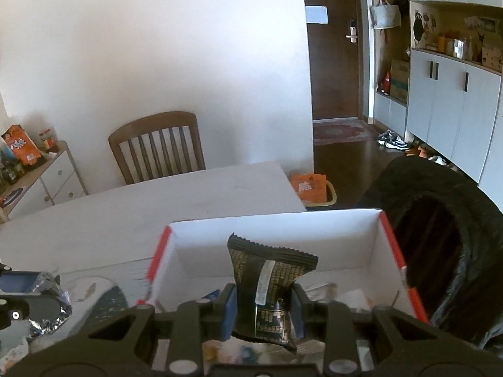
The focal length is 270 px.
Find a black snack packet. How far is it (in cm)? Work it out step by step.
Pixel: (267, 279)
Endpoints: (249, 340), (274, 247)
Apparent span = √((274 − 249)² + (340 − 247)²) = 96 px
Real span ≈ 5.2 cm
Distance from the camera = focal length × real span ÷ apparent span = 270 × 5.2 ÷ 96 = 14.6 cm
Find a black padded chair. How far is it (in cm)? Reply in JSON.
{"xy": [463, 247], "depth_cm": 38.5}
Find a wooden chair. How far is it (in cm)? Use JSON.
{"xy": [158, 145], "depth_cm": 124.2}
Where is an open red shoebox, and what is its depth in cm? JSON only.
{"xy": [394, 247], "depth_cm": 27.4}
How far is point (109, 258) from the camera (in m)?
0.461
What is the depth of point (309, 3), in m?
2.027
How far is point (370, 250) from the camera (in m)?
0.359
